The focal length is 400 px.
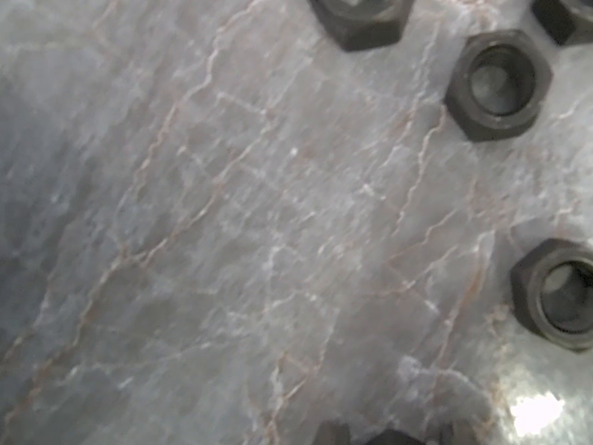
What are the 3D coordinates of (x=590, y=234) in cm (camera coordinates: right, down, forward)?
(7.1, 0.3, 8.6)

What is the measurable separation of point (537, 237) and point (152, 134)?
0.323 ft

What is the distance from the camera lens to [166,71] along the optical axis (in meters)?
0.11

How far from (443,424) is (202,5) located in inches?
4.51

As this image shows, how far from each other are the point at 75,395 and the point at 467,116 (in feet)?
0.38

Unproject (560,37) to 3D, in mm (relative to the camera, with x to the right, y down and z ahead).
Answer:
(63, -42, 85)

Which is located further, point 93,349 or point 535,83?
point 93,349

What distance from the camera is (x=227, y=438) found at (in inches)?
4.24

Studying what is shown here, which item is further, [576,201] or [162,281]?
[162,281]

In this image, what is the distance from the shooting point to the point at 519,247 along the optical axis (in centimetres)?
9.0

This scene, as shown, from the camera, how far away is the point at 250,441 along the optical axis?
106 millimetres

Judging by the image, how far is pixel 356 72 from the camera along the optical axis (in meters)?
0.10

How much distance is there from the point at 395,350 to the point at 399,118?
0.05 meters

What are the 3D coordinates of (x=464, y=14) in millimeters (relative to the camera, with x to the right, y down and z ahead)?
(42, -48, 93)

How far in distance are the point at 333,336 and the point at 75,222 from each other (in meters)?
0.07

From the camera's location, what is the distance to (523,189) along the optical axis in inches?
3.53

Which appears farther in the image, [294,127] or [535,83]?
[294,127]

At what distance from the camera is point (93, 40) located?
0.378 feet

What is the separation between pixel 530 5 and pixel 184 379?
12.2 centimetres

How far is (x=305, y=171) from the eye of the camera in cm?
10.2

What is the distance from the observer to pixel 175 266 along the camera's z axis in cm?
11.1
